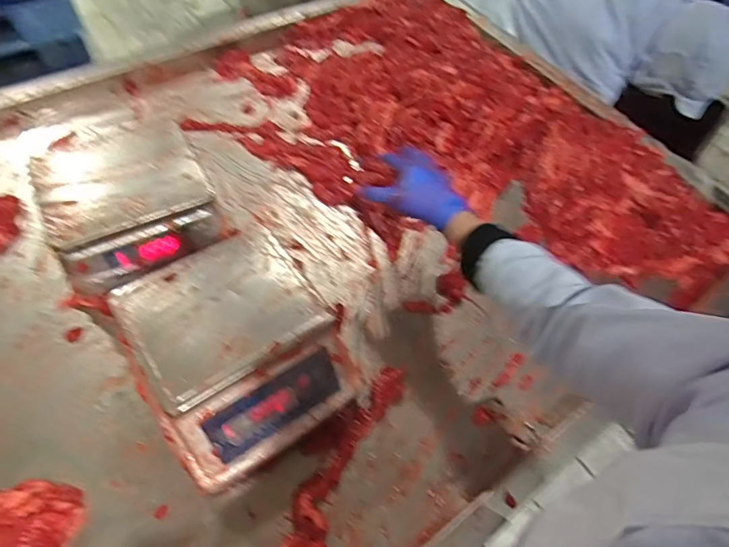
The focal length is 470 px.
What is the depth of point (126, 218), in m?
0.668
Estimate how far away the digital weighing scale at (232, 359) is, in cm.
57.8
